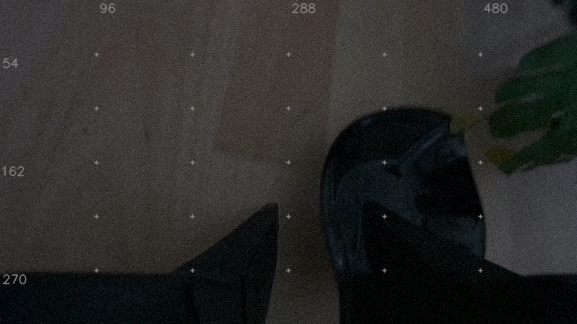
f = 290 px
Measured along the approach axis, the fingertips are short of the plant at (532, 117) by 4.3cm.
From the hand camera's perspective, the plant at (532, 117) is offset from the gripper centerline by 2.8cm up.
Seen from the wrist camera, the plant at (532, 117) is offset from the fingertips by 10.6cm to the right.
